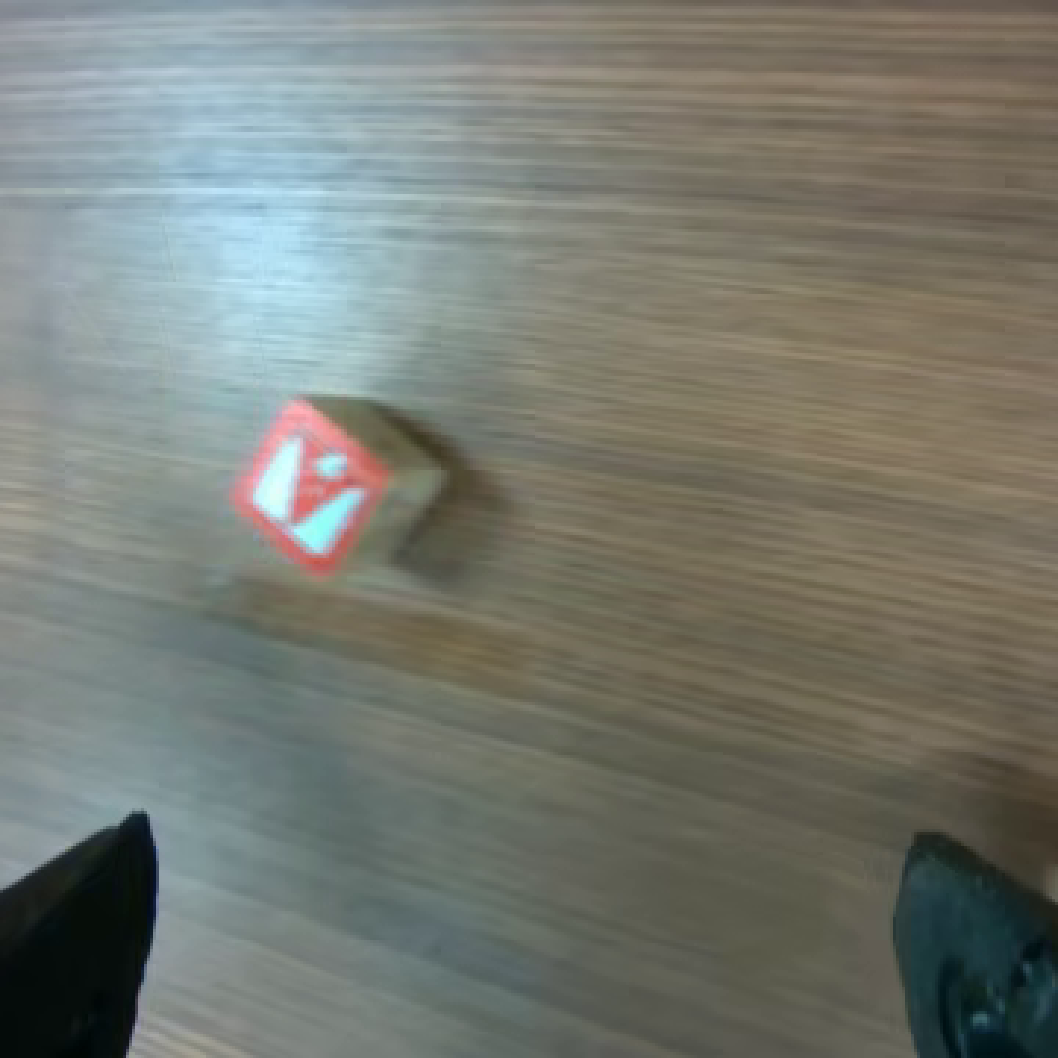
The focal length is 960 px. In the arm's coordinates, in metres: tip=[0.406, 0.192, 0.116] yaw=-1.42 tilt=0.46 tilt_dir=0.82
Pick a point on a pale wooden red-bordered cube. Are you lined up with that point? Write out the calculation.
Pale wooden red-bordered cube: pixel (336, 489)
Where the gripper would land: (693, 643)
Gap right in the image ≈ -0.075 m
Gap up in the image ≈ 0.034 m
Image right, in the arm's axes = (cos(yaw), sin(yaw)) = (cos(-1.42), sin(-1.42)) = (0.150, -0.989)
Image up, in the arm's axes = (-sin(yaw), cos(yaw)) = (0.989, 0.150)
Move = gap right × image right + gap up × image up = -0.075 × (0.150, -0.989) + 0.034 × (0.989, 0.150) = (0.022, 0.079) m
New position = tip + move = (0.406, 0.192) + (0.022, 0.079) = (0.428, 0.271) m
Distance to move = √(0.022² + 0.079²) = 0.082 m
Lined up (within 0.02 m)? 0.082 ≥ 0.02, so no
